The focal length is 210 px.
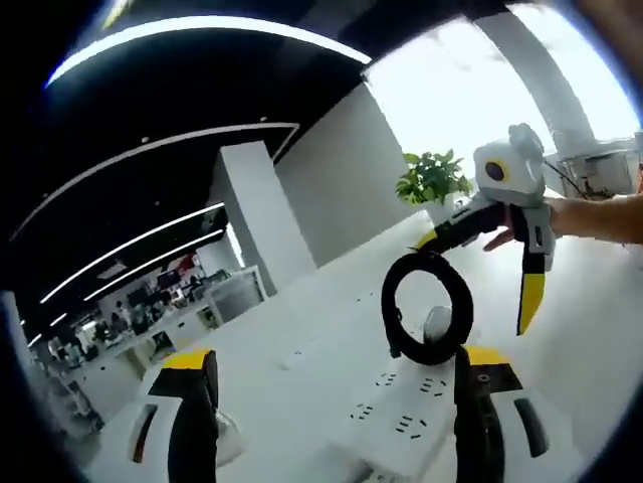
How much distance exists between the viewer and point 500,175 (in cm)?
15.1

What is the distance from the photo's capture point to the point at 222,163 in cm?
253.2

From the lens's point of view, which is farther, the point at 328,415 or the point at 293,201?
the point at 293,201

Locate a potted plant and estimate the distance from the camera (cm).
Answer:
[432, 176], 80.5 cm

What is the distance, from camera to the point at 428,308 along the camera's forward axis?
1.072 feet

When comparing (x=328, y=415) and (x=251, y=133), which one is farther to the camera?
(x=251, y=133)

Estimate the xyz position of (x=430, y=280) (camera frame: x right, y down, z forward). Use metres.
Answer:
(0.216, 0.058, 0.427)

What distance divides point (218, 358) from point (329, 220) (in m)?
3.040

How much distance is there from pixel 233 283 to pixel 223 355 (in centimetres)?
100.4

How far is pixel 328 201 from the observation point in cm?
323.2

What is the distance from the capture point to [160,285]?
142.69 inches

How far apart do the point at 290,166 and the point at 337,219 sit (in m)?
1.325

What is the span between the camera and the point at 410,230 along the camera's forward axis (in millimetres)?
1086

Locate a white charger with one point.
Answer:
(438, 322)

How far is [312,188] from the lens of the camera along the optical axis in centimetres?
334.2

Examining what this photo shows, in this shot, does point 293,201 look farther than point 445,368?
Yes

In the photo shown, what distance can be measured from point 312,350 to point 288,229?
2.677 m

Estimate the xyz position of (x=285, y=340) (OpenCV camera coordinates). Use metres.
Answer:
(-0.099, 0.190, 0.432)

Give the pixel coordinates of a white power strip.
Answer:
[387,438]

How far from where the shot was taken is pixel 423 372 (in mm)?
171
